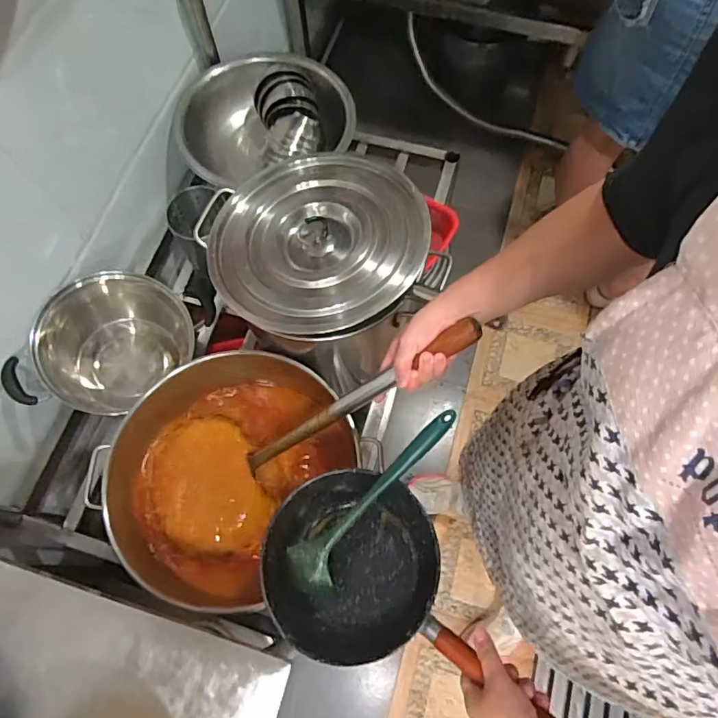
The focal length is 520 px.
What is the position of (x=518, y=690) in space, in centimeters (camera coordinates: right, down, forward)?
(15.0, 31.1, 48.4)

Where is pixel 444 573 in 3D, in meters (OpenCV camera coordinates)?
(0.213, 0.530, 1.278)

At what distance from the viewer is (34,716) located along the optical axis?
52.6 cm

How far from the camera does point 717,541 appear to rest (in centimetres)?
20.2

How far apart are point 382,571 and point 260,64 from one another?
3.283 ft

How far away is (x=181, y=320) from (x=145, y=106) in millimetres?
481

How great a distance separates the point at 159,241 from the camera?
112.3cm

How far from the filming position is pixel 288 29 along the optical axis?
1.401 m

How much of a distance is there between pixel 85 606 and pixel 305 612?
0.243 metres

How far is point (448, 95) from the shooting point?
5.069ft

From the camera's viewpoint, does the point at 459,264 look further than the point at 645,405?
Yes

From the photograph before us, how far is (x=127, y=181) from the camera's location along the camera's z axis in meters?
1.042

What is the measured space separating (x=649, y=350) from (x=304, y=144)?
926mm

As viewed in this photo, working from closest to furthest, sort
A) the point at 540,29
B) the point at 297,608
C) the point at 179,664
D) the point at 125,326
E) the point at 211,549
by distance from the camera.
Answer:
the point at 179,664 → the point at 297,608 → the point at 211,549 → the point at 125,326 → the point at 540,29

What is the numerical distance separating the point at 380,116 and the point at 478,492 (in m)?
1.246

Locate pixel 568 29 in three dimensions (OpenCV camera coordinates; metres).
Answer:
(0.470, -0.738, 1.155)

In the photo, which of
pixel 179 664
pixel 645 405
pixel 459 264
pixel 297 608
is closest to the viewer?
pixel 645 405

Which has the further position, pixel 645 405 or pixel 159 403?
pixel 159 403

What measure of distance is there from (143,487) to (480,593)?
870 millimetres

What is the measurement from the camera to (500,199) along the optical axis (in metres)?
1.534

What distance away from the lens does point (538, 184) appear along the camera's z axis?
1547 millimetres

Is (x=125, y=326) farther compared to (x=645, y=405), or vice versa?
(x=125, y=326)

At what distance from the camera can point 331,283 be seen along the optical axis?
0.693m
